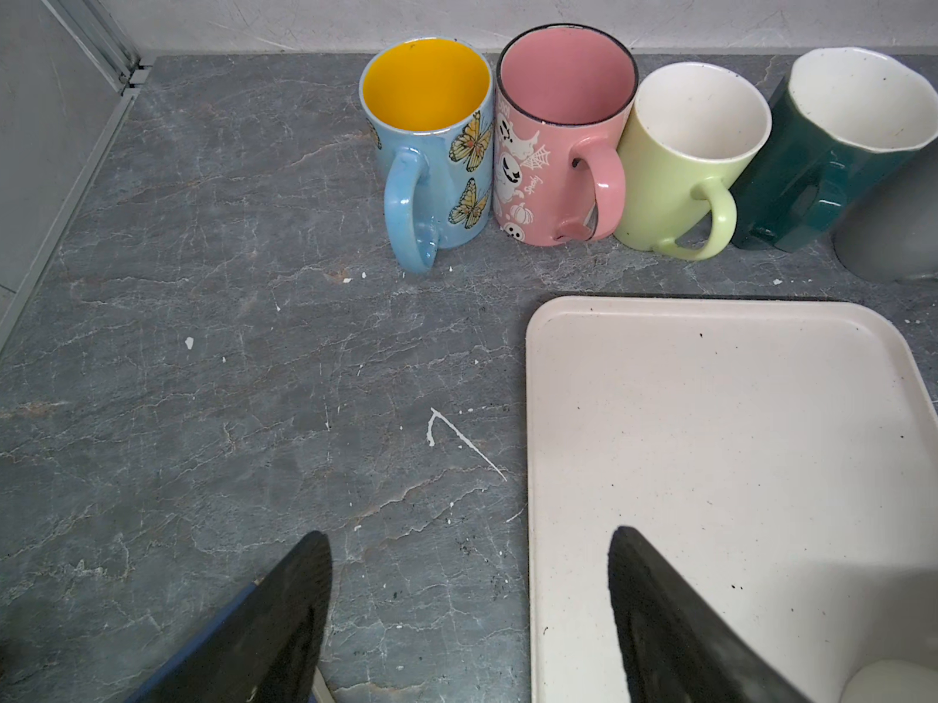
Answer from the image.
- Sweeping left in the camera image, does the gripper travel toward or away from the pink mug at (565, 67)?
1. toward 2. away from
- 2.
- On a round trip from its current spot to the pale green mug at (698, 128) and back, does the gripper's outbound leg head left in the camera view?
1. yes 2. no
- 2.
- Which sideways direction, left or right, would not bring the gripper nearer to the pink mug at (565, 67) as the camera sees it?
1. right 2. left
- 2.
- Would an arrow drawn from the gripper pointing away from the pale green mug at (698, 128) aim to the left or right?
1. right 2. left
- 2.
